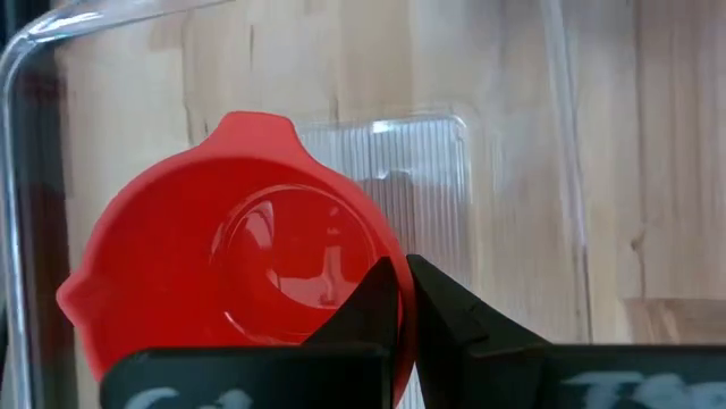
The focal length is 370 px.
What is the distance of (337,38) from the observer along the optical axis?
19.0cm

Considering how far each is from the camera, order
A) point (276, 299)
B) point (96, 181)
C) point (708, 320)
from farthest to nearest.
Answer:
point (96, 181), point (708, 320), point (276, 299)

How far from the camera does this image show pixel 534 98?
0.168 m

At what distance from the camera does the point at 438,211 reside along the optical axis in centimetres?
18.0

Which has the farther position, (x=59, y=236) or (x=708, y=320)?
(x=59, y=236)

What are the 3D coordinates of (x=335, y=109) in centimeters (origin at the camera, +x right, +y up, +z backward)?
(-1.6, 5.1, -19.1)

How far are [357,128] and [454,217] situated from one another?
66 millimetres

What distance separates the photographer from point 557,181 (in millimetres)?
167

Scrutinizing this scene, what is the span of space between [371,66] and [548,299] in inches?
5.57

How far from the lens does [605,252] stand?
0.537ft

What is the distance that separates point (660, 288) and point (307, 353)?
7.26 inches

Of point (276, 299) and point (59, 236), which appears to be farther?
point (59, 236)

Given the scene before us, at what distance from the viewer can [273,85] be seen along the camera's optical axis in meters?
0.199

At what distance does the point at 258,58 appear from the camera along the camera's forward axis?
20.0 centimetres

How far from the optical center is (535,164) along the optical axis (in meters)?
0.169

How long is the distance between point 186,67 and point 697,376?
0.798 feet

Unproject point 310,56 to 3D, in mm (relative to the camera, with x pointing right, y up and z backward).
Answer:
(-30, 80, -193)

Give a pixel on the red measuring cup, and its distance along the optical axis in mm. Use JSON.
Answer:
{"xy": [228, 250], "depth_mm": 130}

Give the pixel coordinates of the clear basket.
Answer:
(34, 51)
